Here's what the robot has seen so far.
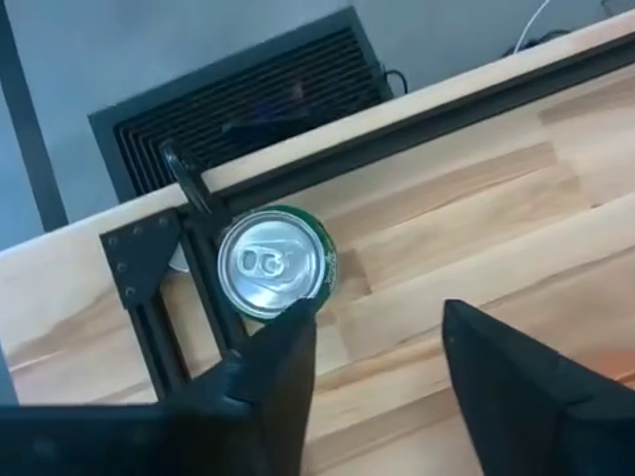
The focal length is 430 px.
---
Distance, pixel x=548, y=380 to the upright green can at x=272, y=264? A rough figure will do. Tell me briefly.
Straight line: 16 cm.

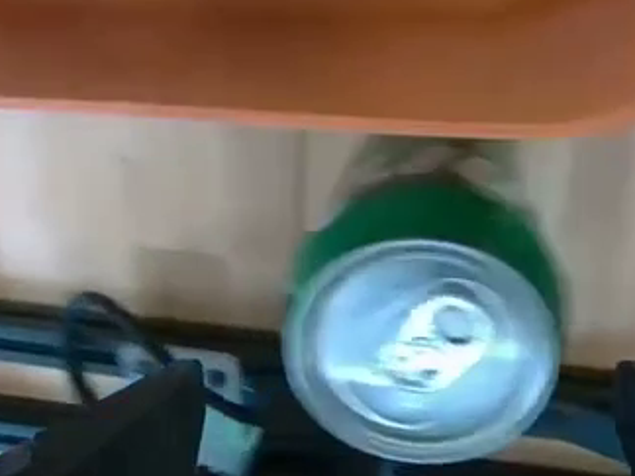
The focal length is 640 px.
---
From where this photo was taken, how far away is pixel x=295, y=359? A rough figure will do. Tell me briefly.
I'd estimate 14 cm.

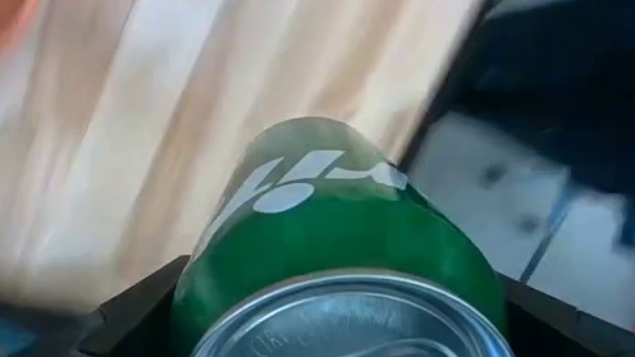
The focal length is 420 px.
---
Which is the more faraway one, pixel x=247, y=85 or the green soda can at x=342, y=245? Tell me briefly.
Pixel x=247, y=85 lies farther out.

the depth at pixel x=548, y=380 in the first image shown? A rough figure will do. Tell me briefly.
That's 6 cm.

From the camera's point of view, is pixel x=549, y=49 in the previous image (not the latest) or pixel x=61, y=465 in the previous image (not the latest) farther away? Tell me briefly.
Pixel x=549, y=49 in the previous image (not the latest), by depth.

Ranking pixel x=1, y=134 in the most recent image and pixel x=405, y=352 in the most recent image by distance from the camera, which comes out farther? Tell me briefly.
Looks like pixel x=1, y=134 in the most recent image.

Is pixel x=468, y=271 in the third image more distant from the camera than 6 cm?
yes

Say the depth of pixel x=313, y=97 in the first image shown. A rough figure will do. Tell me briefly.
Approximately 65 cm.

